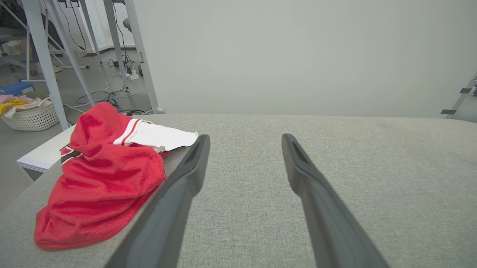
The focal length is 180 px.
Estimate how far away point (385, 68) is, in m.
0.599
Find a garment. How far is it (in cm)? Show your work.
Pixel: (103, 174)
Endpoints: (67, 248), (137, 119)
Span in the image = √((137 − 67)² + (248 − 119)²) = 147 px
True span ≈ 19.3 cm
Depth = focal length × true span / span in the image = 180 × 19.3 / 147 = 23.6 cm
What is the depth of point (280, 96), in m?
0.677
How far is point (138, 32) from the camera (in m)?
0.573
